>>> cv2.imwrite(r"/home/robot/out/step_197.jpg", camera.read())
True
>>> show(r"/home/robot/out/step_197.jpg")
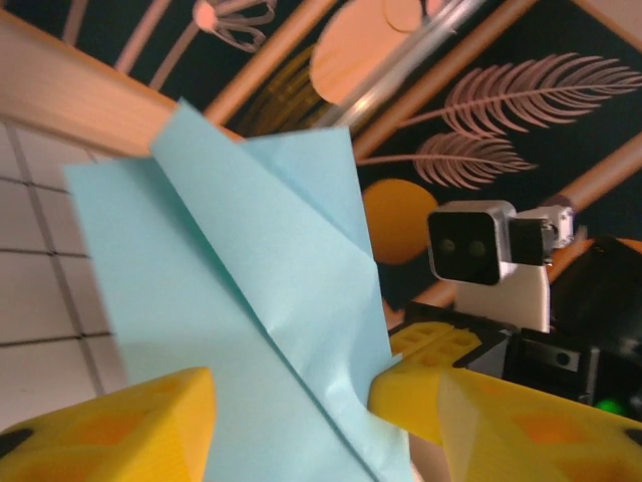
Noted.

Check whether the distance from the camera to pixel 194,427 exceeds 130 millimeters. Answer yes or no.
No
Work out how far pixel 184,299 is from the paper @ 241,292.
19 millimeters
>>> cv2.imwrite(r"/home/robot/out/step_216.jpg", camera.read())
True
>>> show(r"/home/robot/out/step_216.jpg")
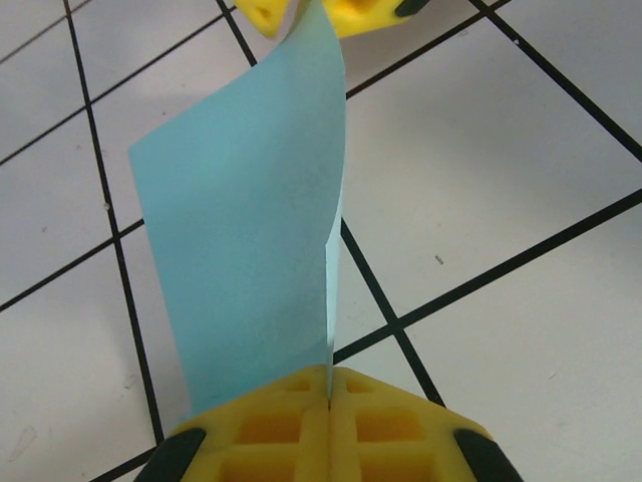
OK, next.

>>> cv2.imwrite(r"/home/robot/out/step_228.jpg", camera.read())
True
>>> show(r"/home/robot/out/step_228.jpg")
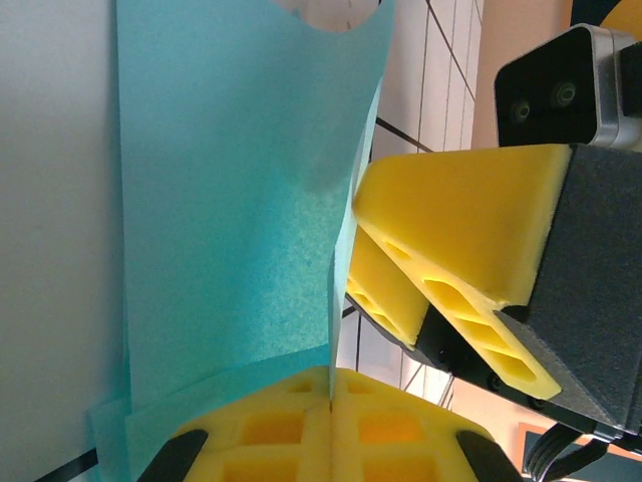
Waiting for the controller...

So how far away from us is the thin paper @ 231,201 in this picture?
115 millimeters
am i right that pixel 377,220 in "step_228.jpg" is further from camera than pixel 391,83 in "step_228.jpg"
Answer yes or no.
No
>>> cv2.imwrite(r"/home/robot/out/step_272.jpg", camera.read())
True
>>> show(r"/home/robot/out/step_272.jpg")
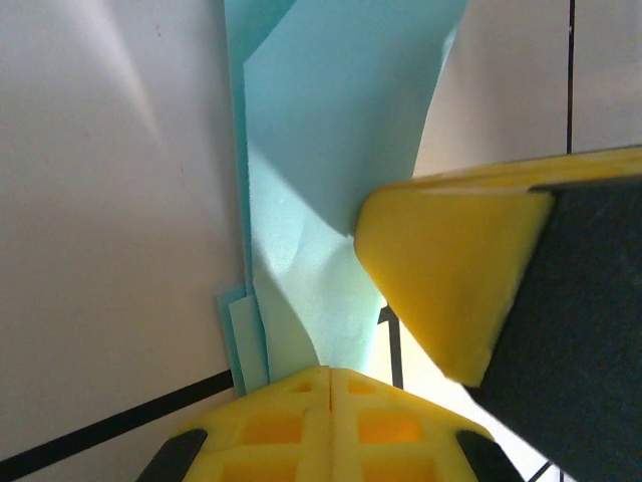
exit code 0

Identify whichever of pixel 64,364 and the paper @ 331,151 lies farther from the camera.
The paper @ 331,151
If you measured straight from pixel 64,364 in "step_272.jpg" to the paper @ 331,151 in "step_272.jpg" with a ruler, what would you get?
64 millimeters
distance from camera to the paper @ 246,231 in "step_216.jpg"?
164 millimeters
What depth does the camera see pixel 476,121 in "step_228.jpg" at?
578 millimeters
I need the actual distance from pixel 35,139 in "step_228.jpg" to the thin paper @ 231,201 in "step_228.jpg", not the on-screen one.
53 millimeters
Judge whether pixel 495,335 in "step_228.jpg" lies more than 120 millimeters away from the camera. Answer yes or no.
No
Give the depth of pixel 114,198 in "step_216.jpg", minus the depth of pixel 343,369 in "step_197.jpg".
51 millimeters
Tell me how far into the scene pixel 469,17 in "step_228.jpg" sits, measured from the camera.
444 millimeters
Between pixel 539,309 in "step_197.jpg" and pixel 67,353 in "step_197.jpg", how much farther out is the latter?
152 millimeters
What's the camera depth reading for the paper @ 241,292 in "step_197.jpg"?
134 millimeters
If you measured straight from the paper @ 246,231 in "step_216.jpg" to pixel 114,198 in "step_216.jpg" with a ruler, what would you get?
86 millimeters
